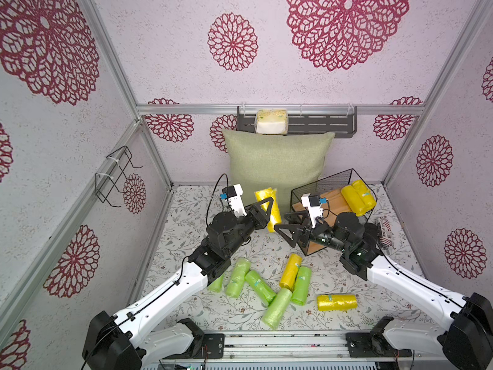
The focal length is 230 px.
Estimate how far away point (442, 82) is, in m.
0.853
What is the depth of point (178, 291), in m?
0.477
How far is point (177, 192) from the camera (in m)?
1.206
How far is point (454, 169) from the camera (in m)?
0.839
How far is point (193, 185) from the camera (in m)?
1.258
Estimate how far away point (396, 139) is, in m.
1.082
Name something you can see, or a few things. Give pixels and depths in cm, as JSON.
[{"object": "yellow roll upright", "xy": [292, 262], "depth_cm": 90.9}, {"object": "yellow roll", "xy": [328, 302], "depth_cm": 80.9}, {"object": "white yellow sponge pack", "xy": [267, 121], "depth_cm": 92.1}, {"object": "green roll middle diagonal", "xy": [257, 284], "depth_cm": 84.4}, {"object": "green roll front", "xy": [275, 312], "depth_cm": 79.5}, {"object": "green roll", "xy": [302, 279], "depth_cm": 86.3}]
